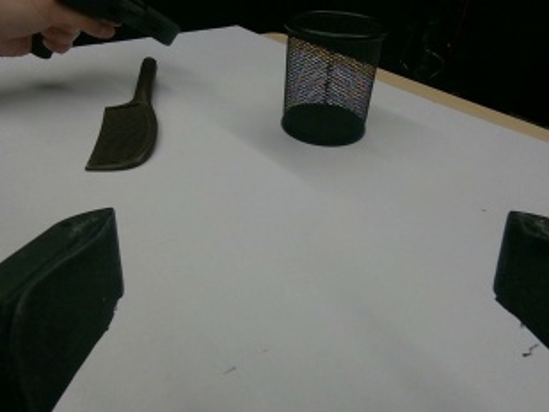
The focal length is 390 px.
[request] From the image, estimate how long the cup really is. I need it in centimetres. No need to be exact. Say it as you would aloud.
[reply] Twelve centimetres
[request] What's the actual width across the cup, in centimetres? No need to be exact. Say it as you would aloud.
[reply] Seven centimetres
